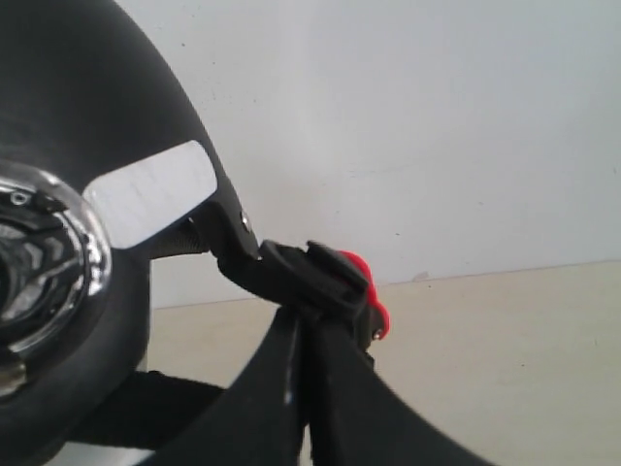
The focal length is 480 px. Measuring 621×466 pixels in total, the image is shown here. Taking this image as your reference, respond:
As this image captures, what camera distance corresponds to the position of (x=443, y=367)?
0.436 meters

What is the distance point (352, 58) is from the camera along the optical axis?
483 mm

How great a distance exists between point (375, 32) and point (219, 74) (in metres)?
0.174

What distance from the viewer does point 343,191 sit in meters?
0.561

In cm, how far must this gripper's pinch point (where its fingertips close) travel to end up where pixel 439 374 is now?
35.0

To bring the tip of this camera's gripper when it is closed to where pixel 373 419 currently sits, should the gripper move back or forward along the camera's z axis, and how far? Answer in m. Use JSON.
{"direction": "back", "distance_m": 0.050}

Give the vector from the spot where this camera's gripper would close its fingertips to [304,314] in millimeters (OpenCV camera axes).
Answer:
(-1, -9, -11)

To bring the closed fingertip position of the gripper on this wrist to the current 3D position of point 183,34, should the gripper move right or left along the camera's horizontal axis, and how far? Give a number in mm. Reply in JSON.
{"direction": "left", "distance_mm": 133}

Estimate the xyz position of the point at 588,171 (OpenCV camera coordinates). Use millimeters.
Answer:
(278, -41, 480)

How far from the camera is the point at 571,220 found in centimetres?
50.9

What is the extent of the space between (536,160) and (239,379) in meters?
0.478

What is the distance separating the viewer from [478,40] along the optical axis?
0.447 meters

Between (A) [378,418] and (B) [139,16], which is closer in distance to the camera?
(A) [378,418]

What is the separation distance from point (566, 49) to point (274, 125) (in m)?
0.295

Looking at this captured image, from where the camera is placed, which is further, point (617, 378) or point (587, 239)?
point (587, 239)

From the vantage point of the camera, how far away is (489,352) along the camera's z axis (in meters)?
0.435

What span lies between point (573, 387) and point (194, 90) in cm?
46.4

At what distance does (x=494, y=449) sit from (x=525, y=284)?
0.209 metres

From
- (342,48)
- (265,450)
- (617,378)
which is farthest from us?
(342,48)

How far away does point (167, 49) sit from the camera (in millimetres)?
526

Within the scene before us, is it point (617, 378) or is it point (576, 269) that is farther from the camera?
point (576, 269)

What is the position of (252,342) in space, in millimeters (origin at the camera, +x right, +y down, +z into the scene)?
(-68, 157, 577)

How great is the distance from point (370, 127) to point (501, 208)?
16.7 cm

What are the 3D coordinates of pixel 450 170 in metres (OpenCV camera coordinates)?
(0.152, -0.045, 0.516)

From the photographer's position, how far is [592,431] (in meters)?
0.334

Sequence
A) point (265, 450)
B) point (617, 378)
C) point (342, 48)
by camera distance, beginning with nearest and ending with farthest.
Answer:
point (265, 450), point (617, 378), point (342, 48)

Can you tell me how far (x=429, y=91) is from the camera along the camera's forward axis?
481 millimetres
